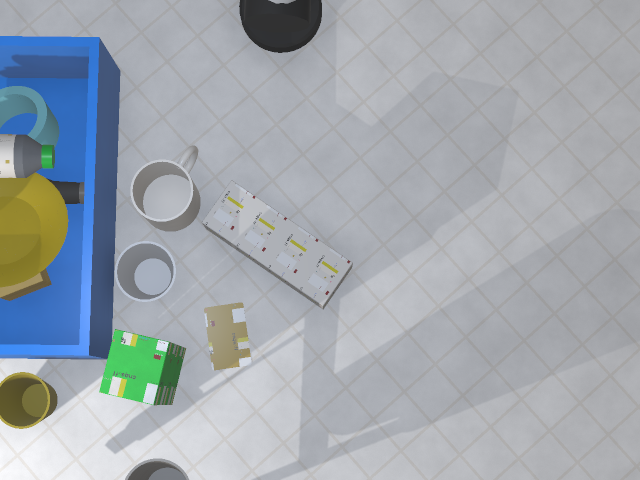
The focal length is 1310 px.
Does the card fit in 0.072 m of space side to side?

Yes

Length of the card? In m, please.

Approximately 0.08 m.

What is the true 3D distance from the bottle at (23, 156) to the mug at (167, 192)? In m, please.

They're about 0.23 m apart.

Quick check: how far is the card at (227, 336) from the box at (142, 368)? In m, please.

Looks like 0.22 m.

